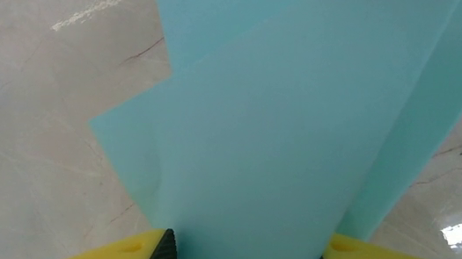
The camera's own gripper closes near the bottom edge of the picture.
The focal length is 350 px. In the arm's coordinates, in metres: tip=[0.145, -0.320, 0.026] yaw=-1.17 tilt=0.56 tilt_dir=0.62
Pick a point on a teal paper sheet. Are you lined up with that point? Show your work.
Teal paper sheet: at (282, 118)
Where the gripper would land: (235, 247)
Gap right in the image ≈ 0.013 m
Gap up in the image ≈ 0.034 m
Image right, in the arm's axes = (cos(yaw), sin(yaw)) = (cos(-1.17), sin(-1.17)) = (0.390, -0.921)
Image up, in the arm's axes = (-sin(yaw), cos(yaw)) = (0.921, 0.390)
Move = gap right · image right + gap up · image up = 0.013 · (0.390, -0.921) + 0.034 · (0.921, 0.390) = (0.036, 0.001) m
Goal = tip + move = (0.145, -0.320) + (0.036, 0.001) = (0.181, -0.319) m
Length of the move = √(0.036² + 0.001²) = 0.036 m
Lined up (within 0.02 m)? 0.036 ≥ 0.02, so no
